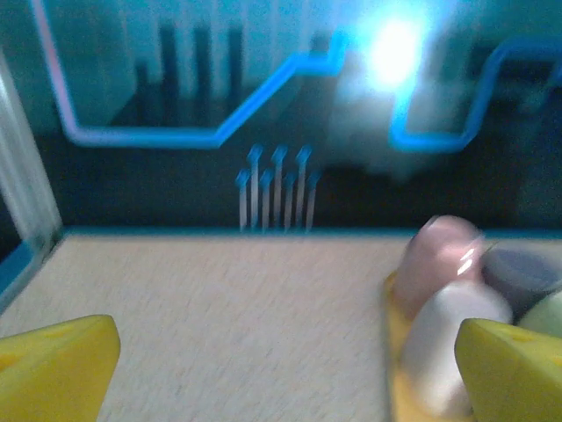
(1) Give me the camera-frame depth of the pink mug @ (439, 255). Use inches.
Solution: About 13.8 inches
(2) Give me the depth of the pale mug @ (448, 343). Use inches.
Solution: About 11.7 inches
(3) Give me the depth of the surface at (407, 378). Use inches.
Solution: About 13.4 inches
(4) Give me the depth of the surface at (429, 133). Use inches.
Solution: About 20.2 inches
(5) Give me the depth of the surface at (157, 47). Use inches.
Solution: About 17.2 inches
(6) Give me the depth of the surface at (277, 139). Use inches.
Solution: About 19.9 inches
